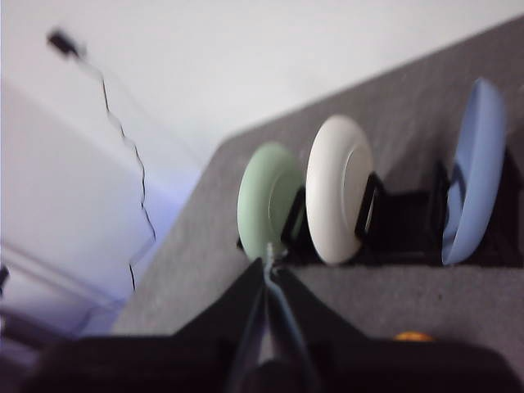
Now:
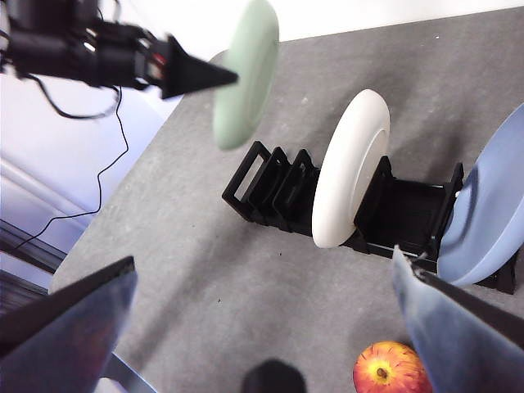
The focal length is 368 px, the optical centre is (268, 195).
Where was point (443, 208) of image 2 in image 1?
[432, 203]
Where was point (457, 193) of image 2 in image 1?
[448, 192]
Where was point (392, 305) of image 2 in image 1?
[410, 308]
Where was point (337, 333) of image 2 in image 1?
hidden
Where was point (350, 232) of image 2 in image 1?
[354, 245]
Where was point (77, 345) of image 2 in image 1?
on the gripper
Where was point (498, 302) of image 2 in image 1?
[511, 278]
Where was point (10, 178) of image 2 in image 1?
[49, 283]
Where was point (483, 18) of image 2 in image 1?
[440, 52]
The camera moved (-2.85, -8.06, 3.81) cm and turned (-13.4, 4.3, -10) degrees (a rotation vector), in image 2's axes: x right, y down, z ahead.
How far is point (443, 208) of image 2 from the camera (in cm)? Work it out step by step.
Same point in image 1: (432, 203)
Lens distortion: small
With the camera's turn undone = (432, 203) rotated by (13.4, -4.3, 10) degrees = (406, 143)
Disparity in y = 143 − 208 = -65 px
Pixels from centre = 143 − 195 = -52 px
Depth = (focal length × move down − pixels from centre × move ahead) / disparity = (368 × (-8.06) − (-52) × 3.81) / (-65) = (-2966.08 − (-198.12)) / (-65) = -2767.96 / (-65) = 42.6 cm
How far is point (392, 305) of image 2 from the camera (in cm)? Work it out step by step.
Same point in image 1: (410, 308)
Lens distortion: small
With the camera's turn undone = (410, 308) rotated by (13.4, -4.3, 10) degrees = (360, 236)
Disparity in y = 236 − 305 = -69 px
Pixels from centre = 236 − 195 = 41 px
Depth = (focal length × move down − pixels from centre × move ahead) / disparity = (368 × (-8.06) − 41 × 3.81) / (-69) = (-2966.08 − 156.21) / (-69) = -3122.29 / (-69) = 45.3 cm
